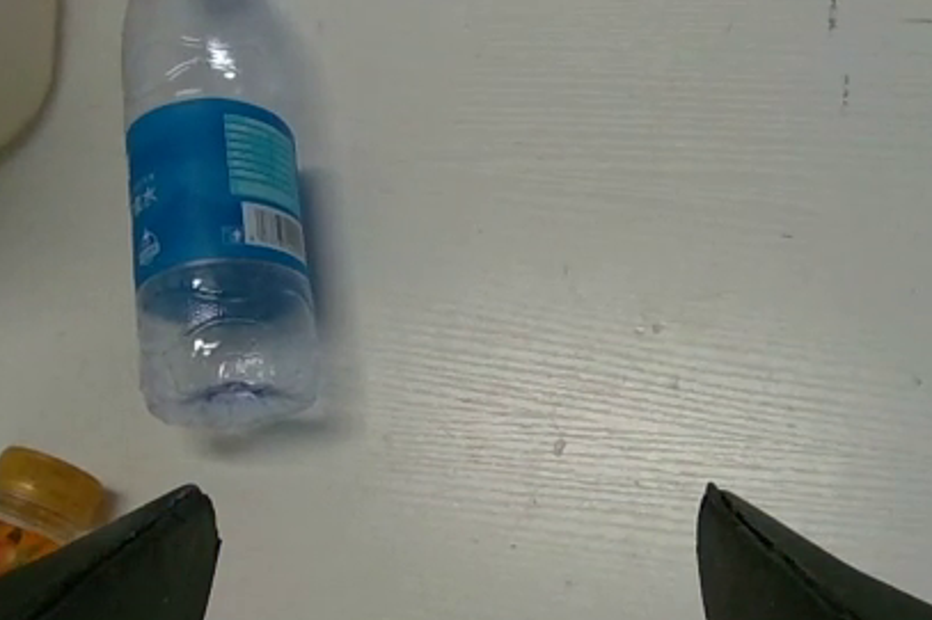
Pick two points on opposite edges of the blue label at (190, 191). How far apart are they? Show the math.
Real span: about 5.8 cm
Edges: (131, 196), (295, 183)
Span in pixels = sqrt((295 - 131)^2 + (196 - 183)^2) = 165 px
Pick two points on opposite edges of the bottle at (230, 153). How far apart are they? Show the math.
Real span: about 6.0 cm
Edges: (129, 160), (296, 150)
Span in pixels = sqrt((296 - 129)^2 + (160 - 150)^2) = 167 px
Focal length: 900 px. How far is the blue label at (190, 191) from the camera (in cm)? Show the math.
Distance = focal length * real span / span in pixels = 900 * 5.8 / 165 = 31.6 cm
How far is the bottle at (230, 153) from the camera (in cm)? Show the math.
Distance = focal length * real span / span in pixels = 900 * 6.0 / 167 = 32.3 cm
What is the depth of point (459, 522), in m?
0.328
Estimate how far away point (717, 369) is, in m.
0.321
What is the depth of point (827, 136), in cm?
33.2
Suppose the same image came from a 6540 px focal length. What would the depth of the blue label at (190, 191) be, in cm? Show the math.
Distance = focal length * real span / span in pixels = 6540 * 5.8 / 165 = 229.9 cm
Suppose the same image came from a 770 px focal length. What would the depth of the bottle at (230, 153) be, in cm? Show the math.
Distance = focal length * real span / span in pixels = 770 * 6.0 / 167 = 27.7 cm
